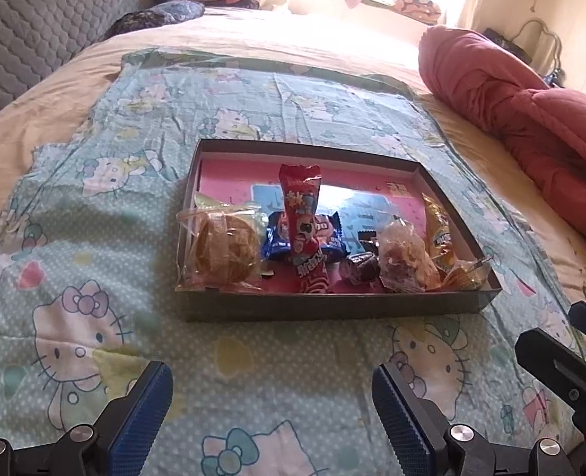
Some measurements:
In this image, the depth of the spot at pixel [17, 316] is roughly 187 mm.
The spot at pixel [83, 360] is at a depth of 180 mm.
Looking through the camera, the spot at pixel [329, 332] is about 251 mm away.
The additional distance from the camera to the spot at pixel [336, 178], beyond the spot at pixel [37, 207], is 144 mm.
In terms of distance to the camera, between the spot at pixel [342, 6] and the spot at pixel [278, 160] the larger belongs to the spot at pixel [342, 6].
